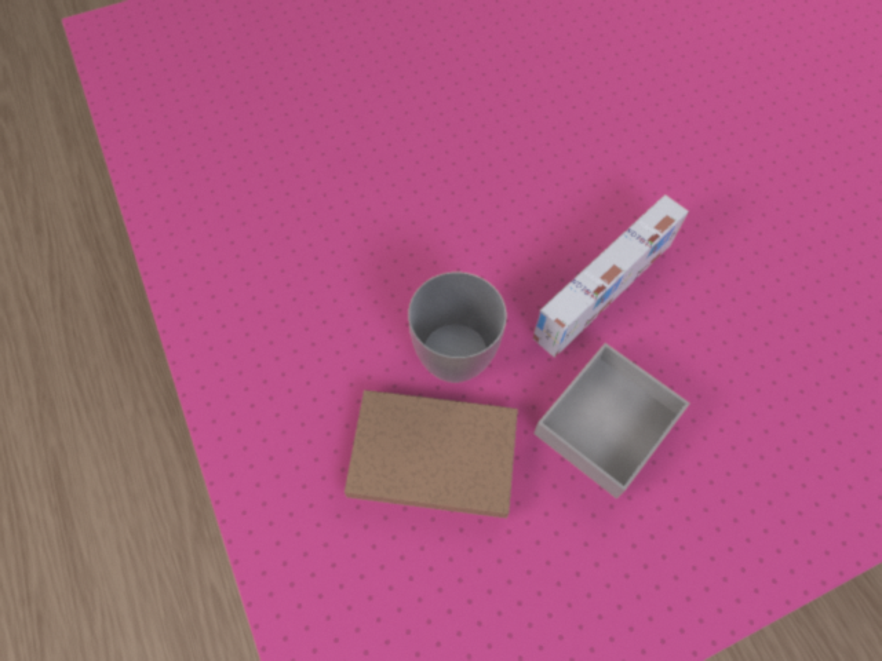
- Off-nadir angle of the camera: 27 deg
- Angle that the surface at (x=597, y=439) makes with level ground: 0 deg
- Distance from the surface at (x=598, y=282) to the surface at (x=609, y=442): 13.8 cm
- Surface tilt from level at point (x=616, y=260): 0 deg
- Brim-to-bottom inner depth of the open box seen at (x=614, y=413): 2.6 cm
